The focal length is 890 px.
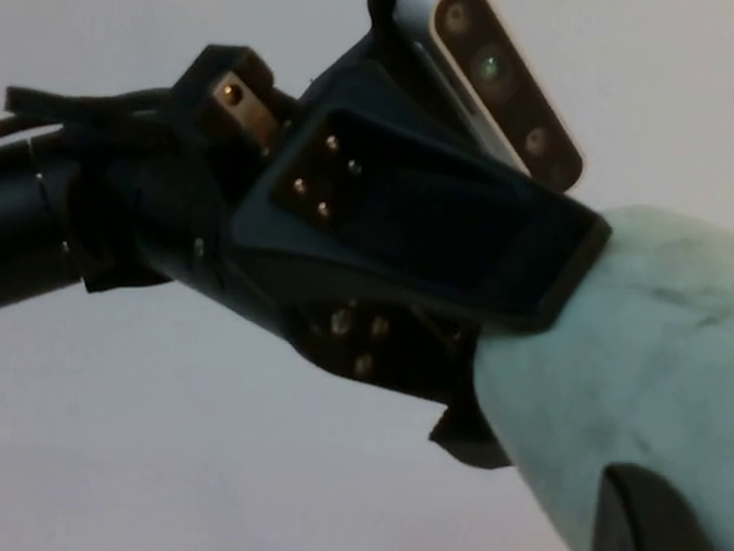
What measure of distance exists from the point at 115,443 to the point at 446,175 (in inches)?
31.52

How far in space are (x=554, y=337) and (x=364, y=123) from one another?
65 mm

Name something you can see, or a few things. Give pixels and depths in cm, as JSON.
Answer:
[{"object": "cup", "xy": [684, 348], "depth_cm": 13.1}]

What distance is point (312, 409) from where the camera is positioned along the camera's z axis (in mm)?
803

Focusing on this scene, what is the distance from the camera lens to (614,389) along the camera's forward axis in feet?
0.453

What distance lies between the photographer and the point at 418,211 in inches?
7.02

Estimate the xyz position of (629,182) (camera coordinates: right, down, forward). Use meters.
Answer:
(0.222, -0.079, 0.758)

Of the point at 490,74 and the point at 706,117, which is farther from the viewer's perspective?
the point at 706,117

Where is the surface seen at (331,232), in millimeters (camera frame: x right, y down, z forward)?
(-7, -9, 182)

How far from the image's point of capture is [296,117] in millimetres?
199

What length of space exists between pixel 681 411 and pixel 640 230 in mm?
42

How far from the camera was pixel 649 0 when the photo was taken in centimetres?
72.0

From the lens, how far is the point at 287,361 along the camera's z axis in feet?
2.641

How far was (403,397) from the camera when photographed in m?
0.753

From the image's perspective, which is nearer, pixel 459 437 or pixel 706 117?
pixel 459 437

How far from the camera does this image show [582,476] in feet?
0.465

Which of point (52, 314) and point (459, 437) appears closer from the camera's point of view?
point (459, 437)

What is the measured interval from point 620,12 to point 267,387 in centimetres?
44.4
